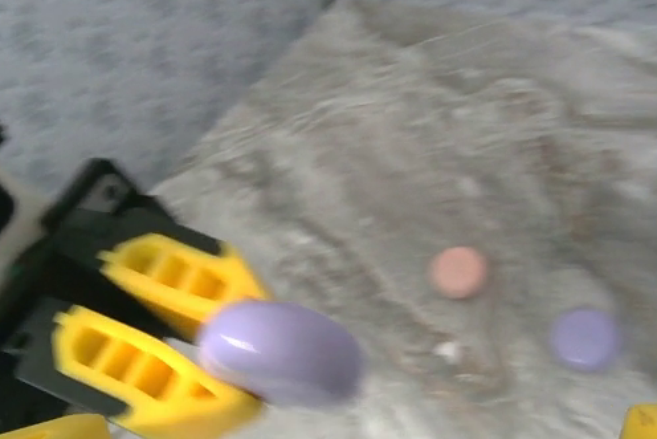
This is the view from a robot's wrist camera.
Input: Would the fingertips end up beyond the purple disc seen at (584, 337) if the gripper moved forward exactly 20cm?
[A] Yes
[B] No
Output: B
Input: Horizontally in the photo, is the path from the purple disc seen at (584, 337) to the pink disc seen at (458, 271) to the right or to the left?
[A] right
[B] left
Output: B
